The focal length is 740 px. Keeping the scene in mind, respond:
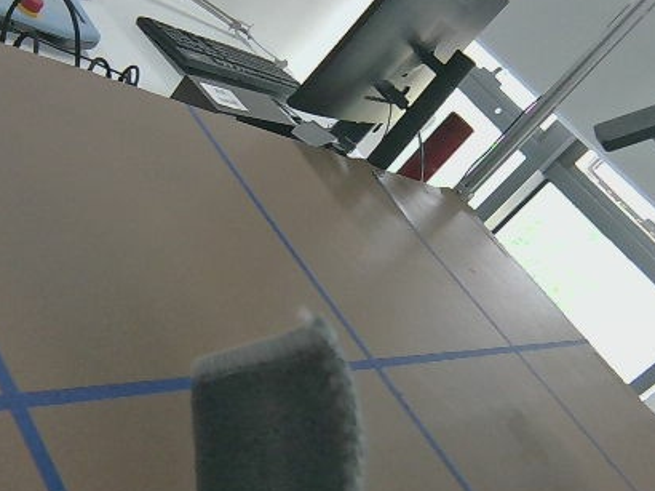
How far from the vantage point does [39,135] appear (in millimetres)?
626

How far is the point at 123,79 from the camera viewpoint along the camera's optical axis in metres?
0.938

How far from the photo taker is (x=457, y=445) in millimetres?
720

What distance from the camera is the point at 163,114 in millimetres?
839

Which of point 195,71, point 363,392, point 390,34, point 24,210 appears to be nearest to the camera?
point 24,210

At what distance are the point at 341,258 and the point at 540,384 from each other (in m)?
0.361

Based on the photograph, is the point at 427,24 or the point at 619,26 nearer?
the point at 427,24

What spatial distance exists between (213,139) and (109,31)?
441 mm

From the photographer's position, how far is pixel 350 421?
182mm

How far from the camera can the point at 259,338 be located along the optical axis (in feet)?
2.047

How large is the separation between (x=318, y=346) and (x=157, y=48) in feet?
3.948

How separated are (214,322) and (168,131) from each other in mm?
297

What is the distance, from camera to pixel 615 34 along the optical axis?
140.3cm

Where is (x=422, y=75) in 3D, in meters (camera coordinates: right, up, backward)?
(0.171, 0.305, -1.356)

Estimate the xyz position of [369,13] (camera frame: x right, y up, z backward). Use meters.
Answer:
(0.058, 0.318, -1.037)

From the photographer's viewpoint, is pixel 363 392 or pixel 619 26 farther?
pixel 619 26

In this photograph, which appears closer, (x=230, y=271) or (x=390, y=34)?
(x=230, y=271)

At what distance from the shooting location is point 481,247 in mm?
1366

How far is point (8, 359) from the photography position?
1.386 ft

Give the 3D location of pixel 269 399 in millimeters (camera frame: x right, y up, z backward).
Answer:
(-15, -40, -190)

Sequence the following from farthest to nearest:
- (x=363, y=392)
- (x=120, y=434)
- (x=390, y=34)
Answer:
1. (x=390, y=34)
2. (x=363, y=392)
3. (x=120, y=434)

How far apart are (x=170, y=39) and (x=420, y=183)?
523mm

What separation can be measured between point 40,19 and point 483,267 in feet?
2.556
